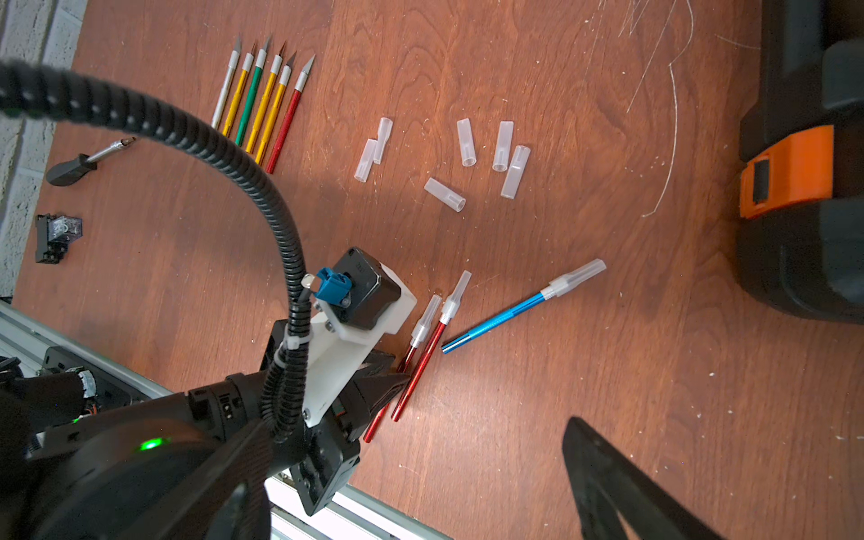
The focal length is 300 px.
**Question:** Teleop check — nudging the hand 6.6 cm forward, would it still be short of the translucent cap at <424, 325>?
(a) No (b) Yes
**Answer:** b

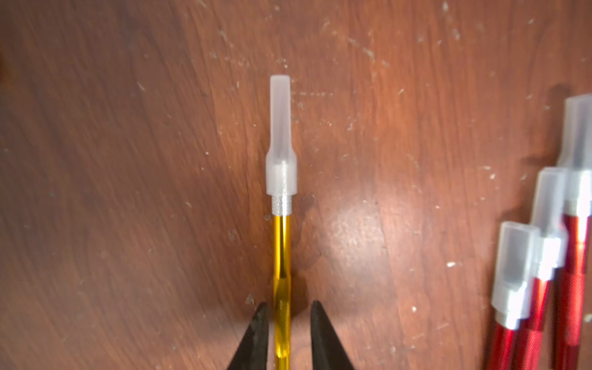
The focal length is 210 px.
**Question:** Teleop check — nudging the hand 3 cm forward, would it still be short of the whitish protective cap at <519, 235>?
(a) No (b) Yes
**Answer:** a

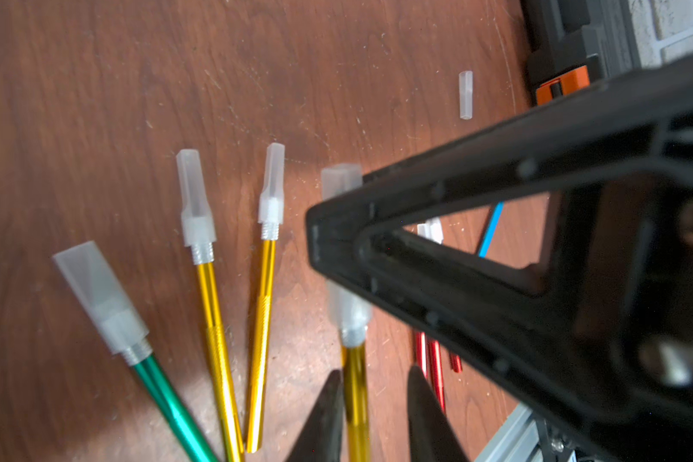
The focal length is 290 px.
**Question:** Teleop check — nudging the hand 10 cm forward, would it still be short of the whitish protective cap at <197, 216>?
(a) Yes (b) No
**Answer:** b

